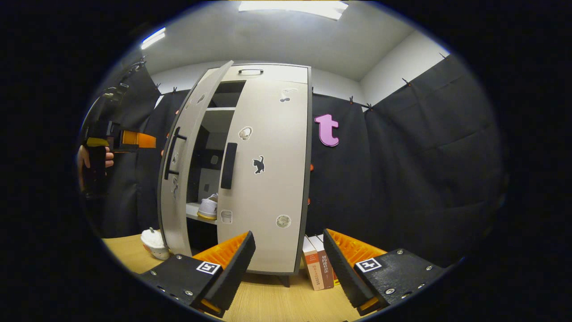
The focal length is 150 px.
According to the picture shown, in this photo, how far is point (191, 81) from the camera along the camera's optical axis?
141.7 centimetres

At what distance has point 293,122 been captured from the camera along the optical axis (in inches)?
18.19

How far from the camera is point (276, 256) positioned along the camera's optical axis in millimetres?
371

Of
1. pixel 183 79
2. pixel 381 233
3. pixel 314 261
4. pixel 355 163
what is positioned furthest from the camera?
pixel 183 79

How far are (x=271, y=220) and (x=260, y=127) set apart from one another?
0.334 metres

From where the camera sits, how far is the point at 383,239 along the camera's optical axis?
0.642 metres

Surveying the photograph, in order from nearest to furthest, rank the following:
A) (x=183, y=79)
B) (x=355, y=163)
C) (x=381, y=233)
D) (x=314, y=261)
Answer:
(x=314, y=261) → (x=381, y=233) → (x=355, y=163) → (x=183, y=79)

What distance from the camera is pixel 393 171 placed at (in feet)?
2.471

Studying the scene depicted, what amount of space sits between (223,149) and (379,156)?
3.429 ft

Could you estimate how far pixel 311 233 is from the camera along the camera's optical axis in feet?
2.634

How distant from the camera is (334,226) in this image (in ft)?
2.674

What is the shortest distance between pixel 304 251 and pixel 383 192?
0.738 m

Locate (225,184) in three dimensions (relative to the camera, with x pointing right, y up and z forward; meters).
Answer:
(-0.172, -0.065, 0.373)

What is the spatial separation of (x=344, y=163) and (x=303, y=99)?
24.72 inches

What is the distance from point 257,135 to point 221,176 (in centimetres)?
18.4

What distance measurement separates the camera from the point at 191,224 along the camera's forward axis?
558 millimetres

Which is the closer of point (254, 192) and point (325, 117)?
point (254, 192)

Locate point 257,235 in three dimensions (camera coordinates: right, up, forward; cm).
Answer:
(-9.0, -24.6, 38.3)

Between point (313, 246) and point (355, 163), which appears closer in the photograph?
point (313, 246)

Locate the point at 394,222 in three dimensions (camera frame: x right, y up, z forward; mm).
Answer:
(663, -403, 624)

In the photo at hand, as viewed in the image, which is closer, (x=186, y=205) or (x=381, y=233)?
(x=186, y=205)

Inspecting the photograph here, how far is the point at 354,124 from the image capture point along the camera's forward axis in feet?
3.399

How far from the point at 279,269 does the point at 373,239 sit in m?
0.727
